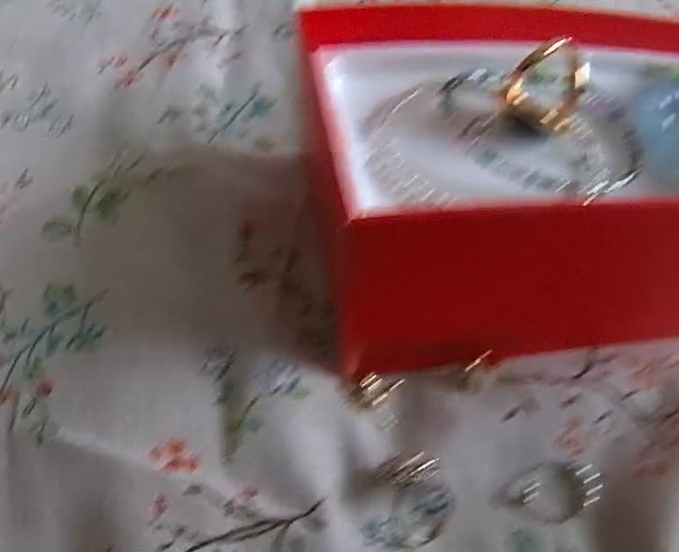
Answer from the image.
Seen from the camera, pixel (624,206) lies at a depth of thirteen centimetres.
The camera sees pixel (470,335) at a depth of sixteen centimetres.
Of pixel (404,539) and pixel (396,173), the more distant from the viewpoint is pixel (396,173).
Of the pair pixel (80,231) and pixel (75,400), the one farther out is pixel (80,231).
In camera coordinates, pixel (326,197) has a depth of sixteen centimetres.
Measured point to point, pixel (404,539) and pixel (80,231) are thirteen centimetres apart.
